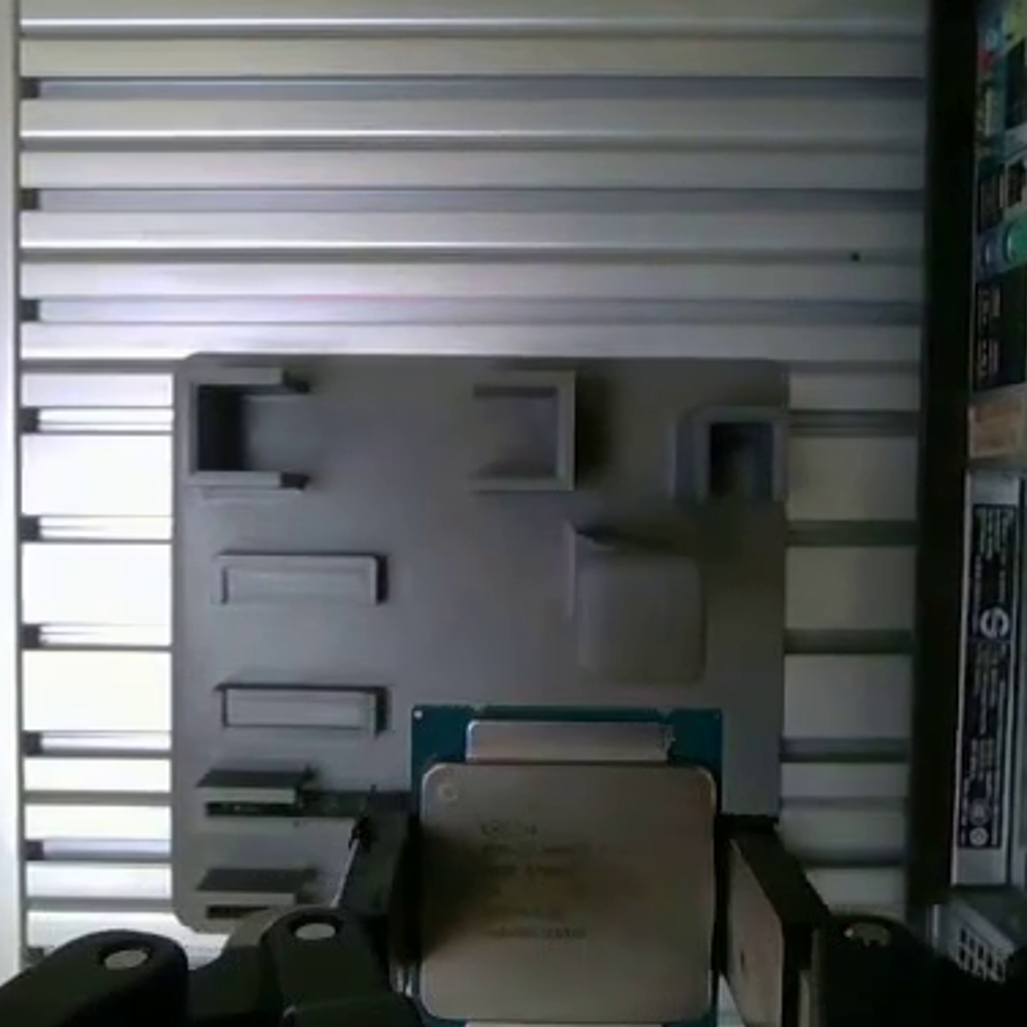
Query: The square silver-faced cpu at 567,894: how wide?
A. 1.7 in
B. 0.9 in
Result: A
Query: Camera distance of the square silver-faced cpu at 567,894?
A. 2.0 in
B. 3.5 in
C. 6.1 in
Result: C
